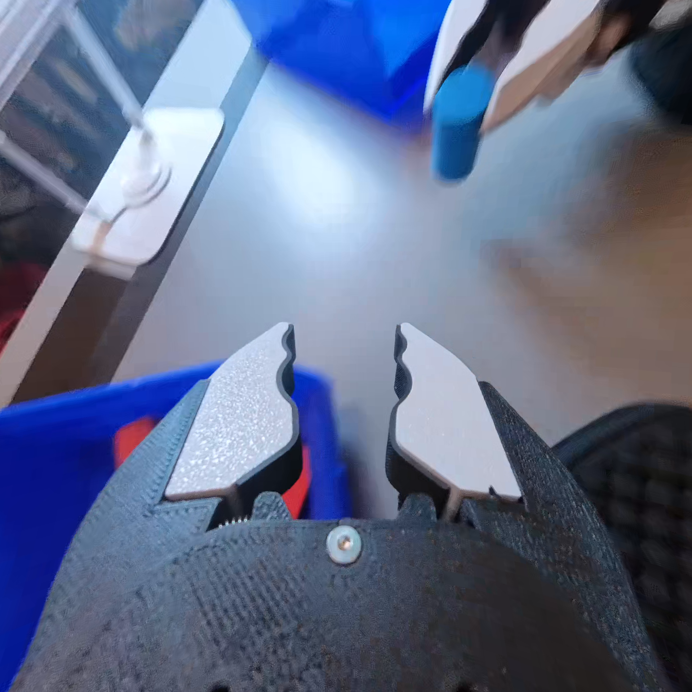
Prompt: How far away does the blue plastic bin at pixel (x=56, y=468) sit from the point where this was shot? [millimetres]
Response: roughly 274 mm

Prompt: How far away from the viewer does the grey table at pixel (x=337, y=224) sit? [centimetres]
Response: roughly 28.9 cm

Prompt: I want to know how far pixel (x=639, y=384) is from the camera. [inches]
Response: roughly 7.5 in

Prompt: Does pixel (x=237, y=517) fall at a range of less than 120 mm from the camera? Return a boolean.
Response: true

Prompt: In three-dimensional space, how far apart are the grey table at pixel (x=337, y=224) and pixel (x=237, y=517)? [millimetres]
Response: roughly 275 mm

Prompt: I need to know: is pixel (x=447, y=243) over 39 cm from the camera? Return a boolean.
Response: false

